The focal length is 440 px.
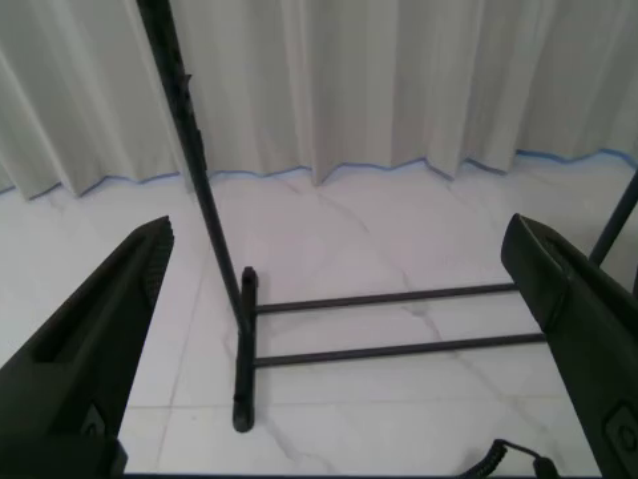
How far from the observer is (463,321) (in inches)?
38.57

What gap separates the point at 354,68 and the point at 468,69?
0.31 m

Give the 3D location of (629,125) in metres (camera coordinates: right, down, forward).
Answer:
(0.957, -0.351, 1.350)

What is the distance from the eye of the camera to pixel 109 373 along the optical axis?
0.473ft

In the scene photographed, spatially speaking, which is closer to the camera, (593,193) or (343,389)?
(343,389)

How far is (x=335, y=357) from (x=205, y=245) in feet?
1.69

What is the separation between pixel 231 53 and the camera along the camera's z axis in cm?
118.7

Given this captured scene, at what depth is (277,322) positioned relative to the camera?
99.9 cm

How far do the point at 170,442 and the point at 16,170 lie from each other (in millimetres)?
1061

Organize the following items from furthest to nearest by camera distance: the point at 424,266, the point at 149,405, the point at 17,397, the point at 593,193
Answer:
1. the point at 593,193
2. the point at 424,266
3. the point at 149,405
4. the point at 17,397

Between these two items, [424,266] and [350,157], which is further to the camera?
[350,157]

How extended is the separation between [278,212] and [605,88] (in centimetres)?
100.8

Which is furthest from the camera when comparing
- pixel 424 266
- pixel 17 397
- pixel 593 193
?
pixel 593 193

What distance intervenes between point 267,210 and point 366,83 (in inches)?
18.74

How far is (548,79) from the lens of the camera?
1251mm

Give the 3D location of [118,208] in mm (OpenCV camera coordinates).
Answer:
(-645, -101, 1361)

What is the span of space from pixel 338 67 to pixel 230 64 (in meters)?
0.30

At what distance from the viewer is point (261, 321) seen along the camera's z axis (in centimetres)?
100.3

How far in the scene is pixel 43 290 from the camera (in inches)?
43.49

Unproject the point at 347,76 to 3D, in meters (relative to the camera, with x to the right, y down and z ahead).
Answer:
(0.082, -0.470, 1.245)

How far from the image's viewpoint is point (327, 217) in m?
1.28

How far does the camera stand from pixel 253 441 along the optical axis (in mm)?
799

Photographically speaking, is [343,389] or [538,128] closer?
[343,389]
